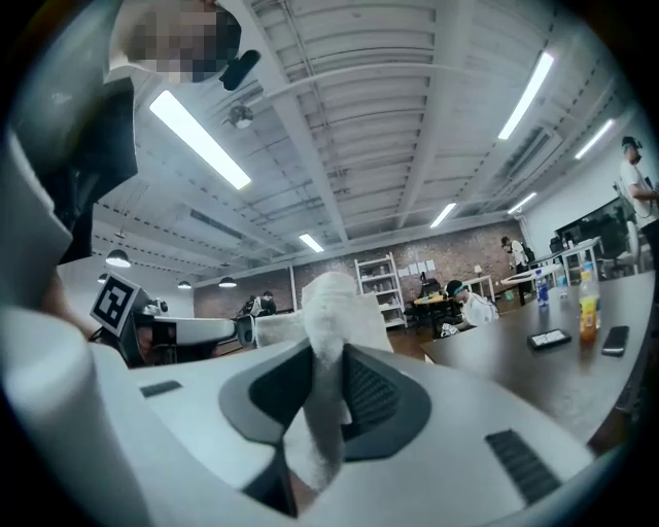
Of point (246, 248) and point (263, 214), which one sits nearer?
point (263, 214)

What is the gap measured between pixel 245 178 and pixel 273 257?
364.4 centimetres

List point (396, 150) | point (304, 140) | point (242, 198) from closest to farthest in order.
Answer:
1. point (304, 140)
2. point (396, 150)
3. point (242, 198)

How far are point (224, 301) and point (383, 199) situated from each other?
6.21m

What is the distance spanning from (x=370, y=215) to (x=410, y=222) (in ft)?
4.80

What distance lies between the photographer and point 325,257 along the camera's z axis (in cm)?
483.2

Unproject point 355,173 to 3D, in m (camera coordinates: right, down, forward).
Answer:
(0.415, -1.447, 2.336)

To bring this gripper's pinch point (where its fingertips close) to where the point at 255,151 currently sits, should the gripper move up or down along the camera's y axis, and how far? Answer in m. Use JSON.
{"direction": "up", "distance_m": 1.443}

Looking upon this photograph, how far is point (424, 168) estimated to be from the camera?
1932 mm

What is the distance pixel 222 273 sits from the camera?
5.05 metres

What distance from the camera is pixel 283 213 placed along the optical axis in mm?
3141

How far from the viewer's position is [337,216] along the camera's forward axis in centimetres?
300.9

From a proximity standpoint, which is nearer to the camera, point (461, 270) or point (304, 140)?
point (304, 140)

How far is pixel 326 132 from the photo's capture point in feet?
5.11

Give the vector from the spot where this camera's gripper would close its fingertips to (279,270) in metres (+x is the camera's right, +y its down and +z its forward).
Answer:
(-1.657, 0.236, 4.819)

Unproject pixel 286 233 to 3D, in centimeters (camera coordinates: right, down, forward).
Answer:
(-116.4, -75.3, 401.2)

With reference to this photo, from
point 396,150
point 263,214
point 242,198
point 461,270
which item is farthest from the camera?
point 461,270

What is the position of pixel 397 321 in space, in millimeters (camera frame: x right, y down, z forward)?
(1735, 1553, 3666)

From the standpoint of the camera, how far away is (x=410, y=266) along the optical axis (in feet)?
14.08

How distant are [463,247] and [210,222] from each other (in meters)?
6.61

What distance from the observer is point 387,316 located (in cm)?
415.8

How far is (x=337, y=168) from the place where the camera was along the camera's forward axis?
2180 mm

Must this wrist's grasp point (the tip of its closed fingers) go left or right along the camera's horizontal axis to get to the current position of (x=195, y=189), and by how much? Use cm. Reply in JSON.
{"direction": "left", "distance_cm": 206.4}

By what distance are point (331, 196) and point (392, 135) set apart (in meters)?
1.25

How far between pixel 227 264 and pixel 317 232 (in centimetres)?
289.6

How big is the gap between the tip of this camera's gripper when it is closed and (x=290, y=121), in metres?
1.69
